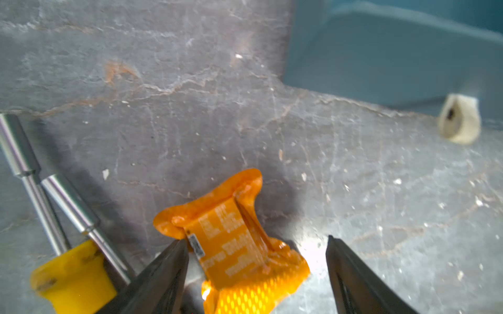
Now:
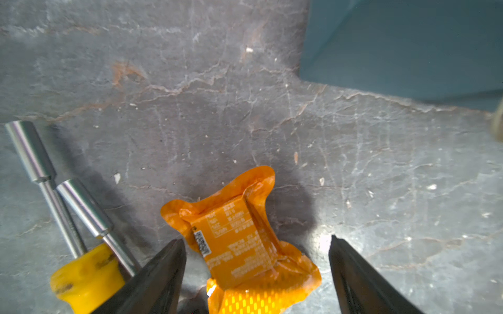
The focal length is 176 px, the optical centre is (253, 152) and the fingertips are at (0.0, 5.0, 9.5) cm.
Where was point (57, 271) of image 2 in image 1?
[38, 268]
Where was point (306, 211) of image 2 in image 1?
[289, 204]
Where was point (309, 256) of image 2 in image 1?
[297, 249]
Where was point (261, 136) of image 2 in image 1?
[249, 134]
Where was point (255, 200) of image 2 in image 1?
[245, 201]
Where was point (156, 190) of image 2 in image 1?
[145, 186]
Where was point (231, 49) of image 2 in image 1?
[222, 55]
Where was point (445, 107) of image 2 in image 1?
[405, 113]
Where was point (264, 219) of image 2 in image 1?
[254, 218]
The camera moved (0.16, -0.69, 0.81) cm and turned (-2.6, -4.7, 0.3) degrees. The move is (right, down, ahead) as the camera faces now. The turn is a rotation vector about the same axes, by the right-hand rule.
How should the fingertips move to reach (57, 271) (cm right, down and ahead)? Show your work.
In image 1: (38, 268)
Lens distortion: small
With the camera's turn undone = (38, 268) rotated by (2.6, 4.7, -0.3) degrees = (76, 248)
Disparity in y = 248 − 271 = -23 px
Pixels from centre = 248 − 152 = 96 px
Depth = (focal length × move down − pixels from centre × move ahead) / disparity = (176 × (-0.69) − 96 × 0.81) / (-23) = (-121.44 − 77.76) / (-23) = -199.2 / (-23) = 8.7 cm
Right of the camera ≈ -9.8 cm
Down from the camera ≈ 5.5 cm
From the fingertips = (right, down, depth) − fingertips = (-9.8, 5.5, 8.7) − (0.0, 5.0, 9.5) = (-9.8, 0.5, -0.8) cm
Would the fingertips close on that exact spot? no
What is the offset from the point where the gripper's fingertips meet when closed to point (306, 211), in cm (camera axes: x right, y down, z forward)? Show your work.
In image 1: (289, 204)
Lens distortion: small
With the camera's turn undone = (289, 204) rotated by (2.6, 4.7, -0.3) degrees = (304, 196)
Disparity in y = 196 − 211 = -15 px
Pixels from centre = 196 − 152 = 44 px
Depth = (focal length × move down − pixels from centre × move ahead) / disparity = (176 × (-0.69) − 44 × 0.81) / (-15) = (-121.44 − 35.64) / (-15) = -157.08 / (-15) = 10.5 cm
Right of the camera ≈ 3.1 cm
Down from the camera ≈ 3.3 cm
From the fingertips = (right, down, depth) − fingertips = (3.1, 3.3, 10.5) − (0.0, 5.0, 9.5) = (3.1, -1.7, 1.0) cm
Would the fingertips close on that exact spot? no
